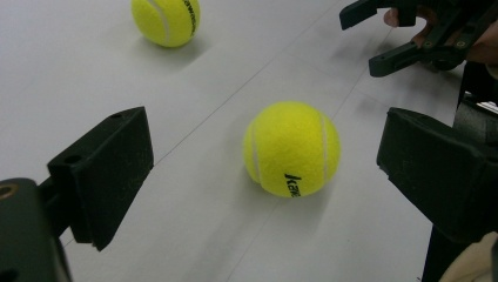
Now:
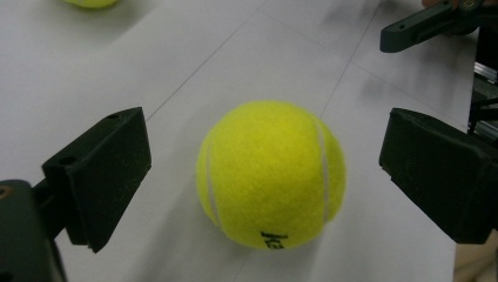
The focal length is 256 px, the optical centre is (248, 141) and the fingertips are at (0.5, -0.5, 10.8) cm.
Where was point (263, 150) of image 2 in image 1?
[287, 124]
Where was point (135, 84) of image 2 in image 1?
[195, 98]
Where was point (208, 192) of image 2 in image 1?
[253, 151]
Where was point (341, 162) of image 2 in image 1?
[336, 138]
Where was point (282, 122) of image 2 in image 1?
[298, 110]
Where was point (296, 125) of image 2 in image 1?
[307, 112]
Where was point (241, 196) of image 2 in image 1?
[273, 150]
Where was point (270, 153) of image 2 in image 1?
[291, 125]
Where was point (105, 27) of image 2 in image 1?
[176, 60]
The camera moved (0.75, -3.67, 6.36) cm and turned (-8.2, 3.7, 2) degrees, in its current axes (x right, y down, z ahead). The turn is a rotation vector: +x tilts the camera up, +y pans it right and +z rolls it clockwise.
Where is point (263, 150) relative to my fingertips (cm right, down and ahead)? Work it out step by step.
Same point in image 1: (287, 124)
Lens distortion: small
Without the rotation = (287, 124) rotated by (8.2, -3.7, -2) degrees = (270, 86)
Parallax in y = 86 - 150 = -64 px
Pixels from centre = 86 - 141 = -55 px
Depth = (focal length * move down - pixels from centre * move ahead) / parallax = (256 * (-3.67) - (-55) * 6.36) / (-64) = (-939.52 - (-349.8)) / (-64) = -589.72 / (-64) = 9.2 cm
Right of the camera = (x - centre x) * depth / focal length = (263 - 248) * 9.2 / 256 = 0.5 cm
Down from the camera = (y - centre y) * depth / focal length = (150 - 141) * 9.2 / 256 = 0.3 cm
From the fingertips = (right, down, depth) - fingertips = (0.5, 0.3, 9.2) - (0.5, -0.5, 10.8) = (0.0, 0.8, -1.6) cm
Between the fingers? yes
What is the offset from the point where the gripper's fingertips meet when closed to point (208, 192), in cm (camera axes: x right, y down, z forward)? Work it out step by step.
Same point in image 1: (253, 151)
Lens distortion: small
Without the rotation = (253, 151) rotated by (8.2, -3.7, -2) degrees = (236, 114)
Parallax in y = 114 - 192 = -78 px
Pixels from centre = 114 - 141 = -27 px
Depth = (focal length * move down - pixels from centre * move ahead) / parallax = (256 * (-3.67) - (-27) * 6.36) / (-78) = (-939.52 - (-171.72)) / (-78) = -767.8 / (-78) = 9.8 cm
Right of the camera = (x - centre x) * depth / focal length = (208 - 248) * 9.8 / 256 = -1.5 cm
Down from the camera = (y - centre y) * depth / focal length = (192 - 141) * 9.8 / 256 = 2.0 cm
From the fingertips = (right, down, depth) - fingertips = (-1.5, 2.0, 9.8) - (0.5, -0.5, 10.8) = (-2.0, 2.5, -1.0) cm
Between the fingers? no
